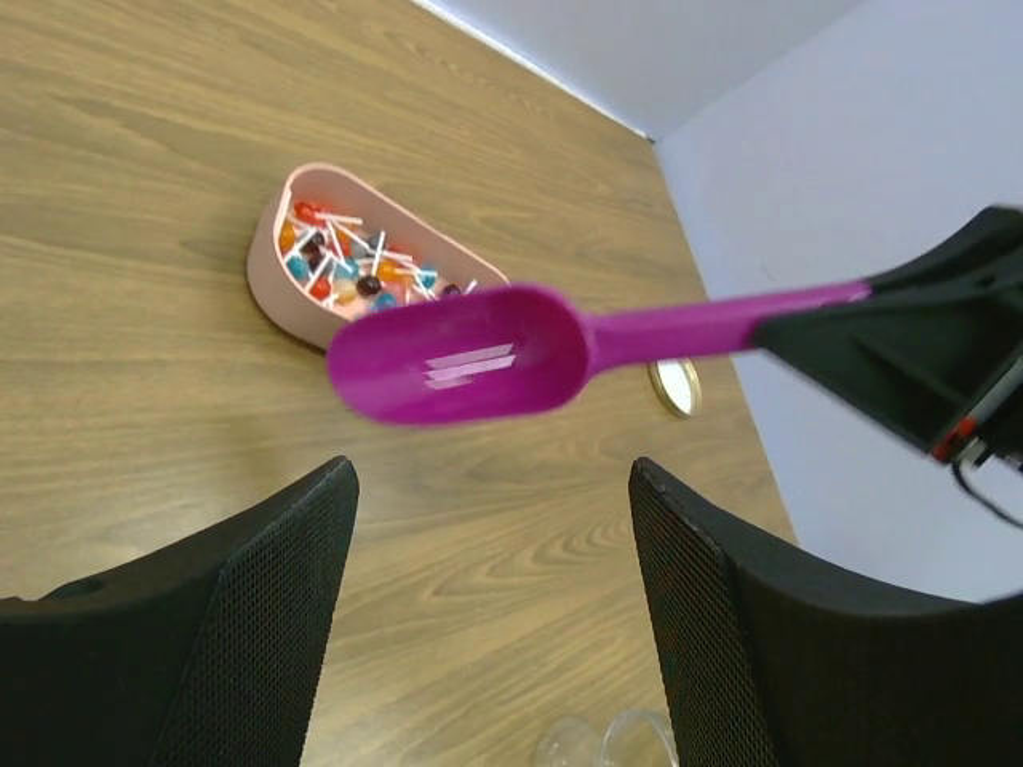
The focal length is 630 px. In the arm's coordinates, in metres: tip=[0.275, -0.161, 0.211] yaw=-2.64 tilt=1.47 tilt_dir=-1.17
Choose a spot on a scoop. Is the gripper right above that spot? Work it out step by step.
Scoop: at (502, 352)
Where the gripper would land: (179, 603)
Offset right in the image ≈ 0.066 m
Offset up in the image ≈ 0.100 m
Image right, in the arm's axes = (cos(yaw), sin(yaw)) = (cos(-2.64), sin(-2.64)) = (-0.877, -0.481)
Image up, in the arm's axes = (-sin(yaw), cos(yaw)) = (0.481, -0.877)
Move = offset right · image right + offset up · image up = 0.066 · (-0.877, -0.481) + 0.100 · (0.481, -0.877) = (-0.010, -0.119) m
New position = tip + move = (0.275, -0.161) + (-0.010, -0.119) = (0.265, -0.280) m
Length of the move = √((-0.010)² + (-0.119)²) = 0.119 m
Lined up (within 0.02 m)? 0.119 ≥ 0.02, so no
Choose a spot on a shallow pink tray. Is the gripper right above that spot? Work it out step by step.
Shallow pink tray: at (296, 312)
Where the gripper would land: (179, 603)
Offset right in the image ≈ 0.009 m
Offset up in the image ≈ 0.148 m
Image right, in the arm's axes = (cos(yaw), sin(yaw)) = (cos(-2.64), sin(-2.64)) = (-0.877, -0.481)
Image up, in the arm's axes = (-sin(yaw), cos(yaw)) = (0.481, -0.877)
Move = offset right · image right + offset up · image up = 0.009 · (-0.877, -0.481) + 0.148 · (0.481, -0.877) = (0.063, -0.134) m
New position = tip + move = (0.275, -0.161) + (0.063, -0.134) = (0.338, -0.295) m
Length of the move = √(0.063² + (-0.134)²) = 0.148 m
Lined up (within 0.02 m)? 0.148 ≥ 0.02, so no
